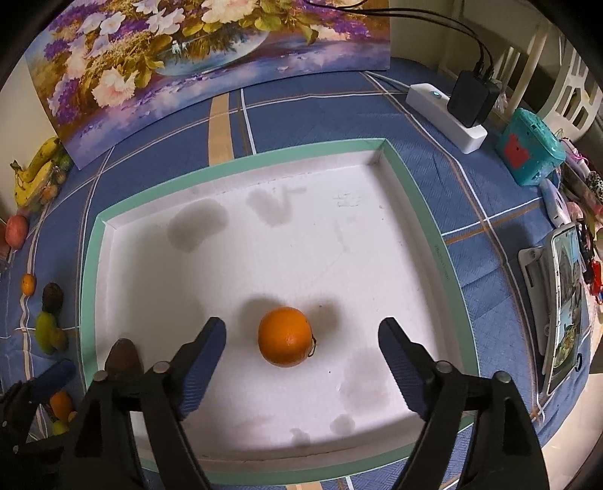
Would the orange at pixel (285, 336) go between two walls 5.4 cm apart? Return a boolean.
true

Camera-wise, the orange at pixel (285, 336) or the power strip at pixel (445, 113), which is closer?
the orange

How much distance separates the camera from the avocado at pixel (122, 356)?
approximately 12.2 cm

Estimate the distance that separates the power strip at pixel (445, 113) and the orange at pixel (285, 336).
approximately 28.8 cm

